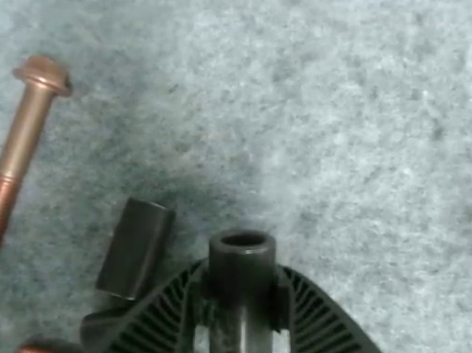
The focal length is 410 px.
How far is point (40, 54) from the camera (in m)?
0.168
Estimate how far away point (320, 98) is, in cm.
16.2
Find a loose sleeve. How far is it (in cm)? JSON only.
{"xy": [134, 250], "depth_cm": 13.9}
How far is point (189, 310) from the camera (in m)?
0.107
